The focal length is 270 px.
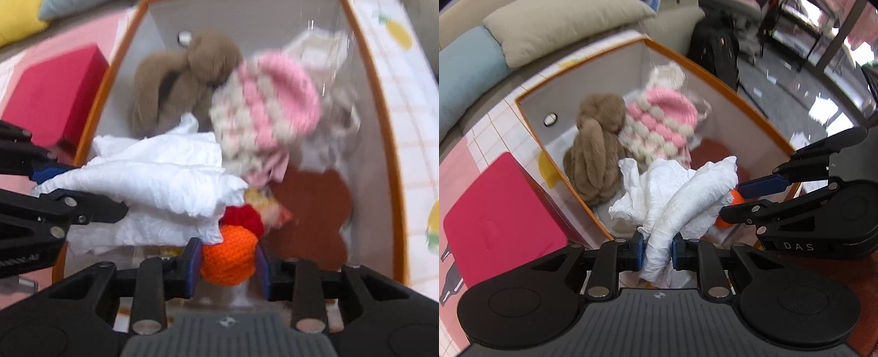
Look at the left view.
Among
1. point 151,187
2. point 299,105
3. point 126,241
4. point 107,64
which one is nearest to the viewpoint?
point 151,187

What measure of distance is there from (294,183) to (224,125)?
7.6 centimetres

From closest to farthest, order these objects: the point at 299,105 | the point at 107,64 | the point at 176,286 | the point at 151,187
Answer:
the point at 176,286, the point at 151,187, the point at 299,105, the point at 107,64

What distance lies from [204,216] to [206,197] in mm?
10

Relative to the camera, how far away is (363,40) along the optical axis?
0.180 m

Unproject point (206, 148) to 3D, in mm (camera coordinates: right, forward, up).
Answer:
(-9, 186, 20)

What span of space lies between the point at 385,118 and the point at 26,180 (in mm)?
432

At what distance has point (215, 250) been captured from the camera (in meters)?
0.135

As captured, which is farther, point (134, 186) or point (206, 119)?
point (206, 119)

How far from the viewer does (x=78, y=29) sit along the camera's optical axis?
461 millimetres

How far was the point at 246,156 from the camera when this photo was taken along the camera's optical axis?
0.222 meters

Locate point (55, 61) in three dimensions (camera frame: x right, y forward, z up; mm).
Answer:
(-174, 239, 122)

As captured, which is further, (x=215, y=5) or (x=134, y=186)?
(x=215, y=5)

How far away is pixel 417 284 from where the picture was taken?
0.202 metres

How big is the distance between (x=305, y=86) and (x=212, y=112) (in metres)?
0.082

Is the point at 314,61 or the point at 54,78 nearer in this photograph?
the point at 314,61

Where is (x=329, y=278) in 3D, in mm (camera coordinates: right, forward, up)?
(36, 84, -33)

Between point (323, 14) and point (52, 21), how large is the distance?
24.30 inches

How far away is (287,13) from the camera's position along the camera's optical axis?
0.254 meters

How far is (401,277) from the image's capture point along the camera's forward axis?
122 mm

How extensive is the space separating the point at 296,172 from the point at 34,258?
0.204 m

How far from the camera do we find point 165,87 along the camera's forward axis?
0.221 m

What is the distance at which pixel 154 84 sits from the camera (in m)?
0.205
